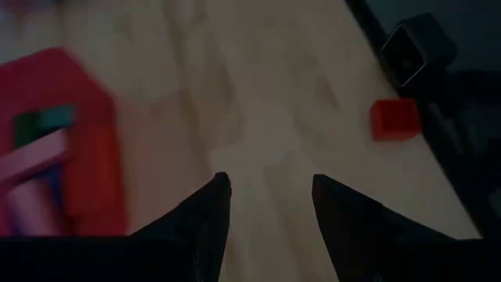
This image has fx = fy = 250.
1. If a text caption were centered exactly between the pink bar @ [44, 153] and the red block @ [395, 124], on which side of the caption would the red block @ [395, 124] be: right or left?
right
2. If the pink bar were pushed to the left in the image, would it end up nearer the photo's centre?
no
